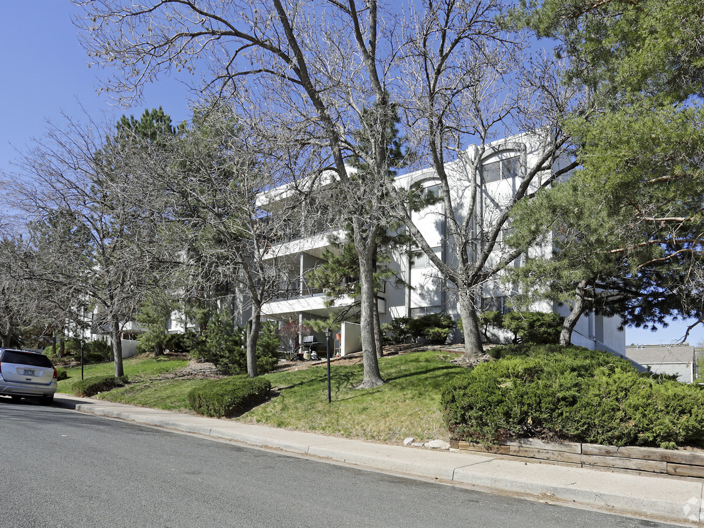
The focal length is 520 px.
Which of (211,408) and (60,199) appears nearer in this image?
(211,408)

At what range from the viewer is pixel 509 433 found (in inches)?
339

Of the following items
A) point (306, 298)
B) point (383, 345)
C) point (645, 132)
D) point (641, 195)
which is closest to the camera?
point (645, 132)

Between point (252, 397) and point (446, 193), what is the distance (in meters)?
8.48

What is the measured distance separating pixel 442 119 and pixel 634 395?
9997 mm

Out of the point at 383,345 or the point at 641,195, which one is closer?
the point at 641,195

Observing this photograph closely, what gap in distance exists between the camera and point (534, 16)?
1175cm

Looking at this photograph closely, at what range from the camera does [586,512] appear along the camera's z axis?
19.2 feet

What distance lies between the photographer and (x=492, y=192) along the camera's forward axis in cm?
2353

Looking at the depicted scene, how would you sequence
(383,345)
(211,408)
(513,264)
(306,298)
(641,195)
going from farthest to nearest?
(306,298) → (383,345) → (513,264) → (211,408) → (641,195)

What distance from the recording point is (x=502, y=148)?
67.4ft

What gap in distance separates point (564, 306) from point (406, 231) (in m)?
7.03

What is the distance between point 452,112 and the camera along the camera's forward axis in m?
15.8

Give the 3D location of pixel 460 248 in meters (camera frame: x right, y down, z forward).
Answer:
(3.22, -0.47, 15.34)

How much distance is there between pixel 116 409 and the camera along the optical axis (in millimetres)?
14842

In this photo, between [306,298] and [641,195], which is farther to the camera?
[306,298]

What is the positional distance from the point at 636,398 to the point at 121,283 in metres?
16.4

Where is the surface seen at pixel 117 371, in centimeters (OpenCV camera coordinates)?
(-941, 434, 2077)

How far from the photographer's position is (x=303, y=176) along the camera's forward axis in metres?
14.9

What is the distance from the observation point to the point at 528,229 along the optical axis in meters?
10.8

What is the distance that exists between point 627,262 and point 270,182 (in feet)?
30.6

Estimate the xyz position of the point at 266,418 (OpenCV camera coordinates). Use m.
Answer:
(-2.11, 3.83, 12.80)

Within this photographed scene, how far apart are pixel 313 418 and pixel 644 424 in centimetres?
701
